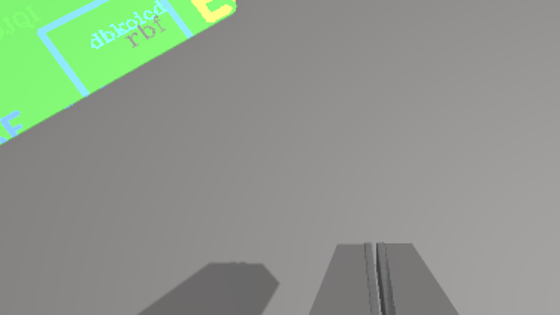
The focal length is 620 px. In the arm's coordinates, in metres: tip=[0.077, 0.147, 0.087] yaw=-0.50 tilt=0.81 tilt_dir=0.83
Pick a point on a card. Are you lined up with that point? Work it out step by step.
Card: at (48, 12)
Where the gripper would land if lowered vertically: (336, 270)
Gap right in the image: about -0.083 m
Gap up in the image: about 0.072 m
Image right, in the arm's axes = (cos(yaw), sin(yaw)) = (cos(-0.50), sin(-0.50)) = (0.878, -0.479)
Image up, in the arm's axes = (-sin(yaw), cos(yaw)) = (0.479, 0.878)
Move = gap right * image right + gap up * image up = -0.083 * (0.878, -0.479) + 0.072 * (0.479, 0.878) = (-0.038, 0.103) m
New position = tip + move = (0.077, 0.147) + (-0.038, 0.103) = (0.039, 0.250) m
Length of the move = sqrt((-0.038)^2 + 0.103^2) = 0.110 m
Lined up (within 0.02 m)? 0.110 >= 0.02, so no
